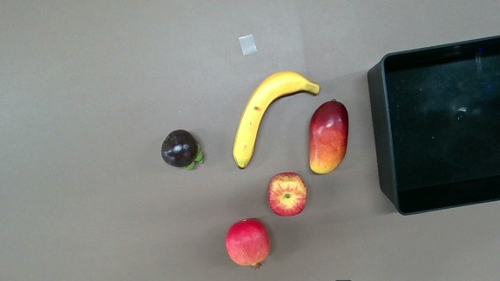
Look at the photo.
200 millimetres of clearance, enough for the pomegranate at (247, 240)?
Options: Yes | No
Yes

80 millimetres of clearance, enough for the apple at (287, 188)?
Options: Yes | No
Yes

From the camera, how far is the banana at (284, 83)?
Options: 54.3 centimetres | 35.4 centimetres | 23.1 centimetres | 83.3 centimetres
54.3 centimetres

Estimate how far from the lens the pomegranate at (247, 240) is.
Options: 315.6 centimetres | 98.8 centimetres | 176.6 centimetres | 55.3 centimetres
55.3 centimetres

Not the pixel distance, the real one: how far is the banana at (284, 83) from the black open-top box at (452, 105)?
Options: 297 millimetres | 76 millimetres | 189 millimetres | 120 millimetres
297 millimetres

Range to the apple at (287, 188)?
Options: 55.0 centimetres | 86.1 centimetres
55.0 centimetres

